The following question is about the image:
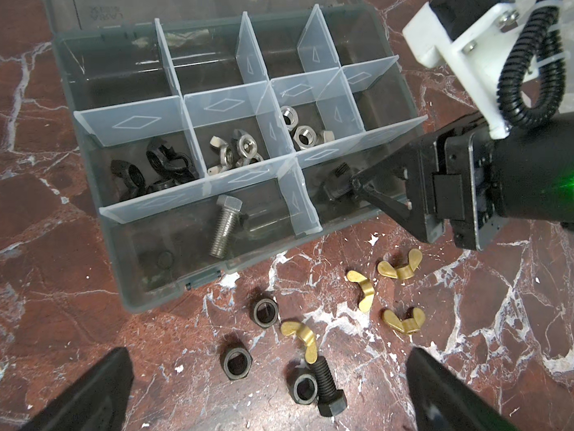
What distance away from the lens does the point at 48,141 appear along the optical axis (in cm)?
21.5

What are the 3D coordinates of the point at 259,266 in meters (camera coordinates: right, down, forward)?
(-0.027, 0.045, 0.256)

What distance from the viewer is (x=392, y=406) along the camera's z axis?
0.276 metres

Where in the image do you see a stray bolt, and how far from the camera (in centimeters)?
(326, 384), 24.2 centimeters

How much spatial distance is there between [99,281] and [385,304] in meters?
0.269

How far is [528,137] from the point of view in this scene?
157mm

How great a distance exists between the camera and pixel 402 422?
277mm

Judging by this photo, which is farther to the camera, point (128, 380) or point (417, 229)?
point (417, 229)

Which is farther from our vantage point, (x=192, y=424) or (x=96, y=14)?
(x=96, y=14)

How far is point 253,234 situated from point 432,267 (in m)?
0.210

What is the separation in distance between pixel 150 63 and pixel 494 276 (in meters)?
0.440

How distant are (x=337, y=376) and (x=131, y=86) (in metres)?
0.318

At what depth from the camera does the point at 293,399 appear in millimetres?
240

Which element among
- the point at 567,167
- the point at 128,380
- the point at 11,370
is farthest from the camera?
the point at 11,370

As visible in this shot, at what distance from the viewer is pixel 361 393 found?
0.881 feet

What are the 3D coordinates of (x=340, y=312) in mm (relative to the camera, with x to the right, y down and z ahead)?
(52, 89, 275)

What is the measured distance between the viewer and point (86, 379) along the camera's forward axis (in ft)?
0.245

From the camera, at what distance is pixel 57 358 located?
0.196 meters
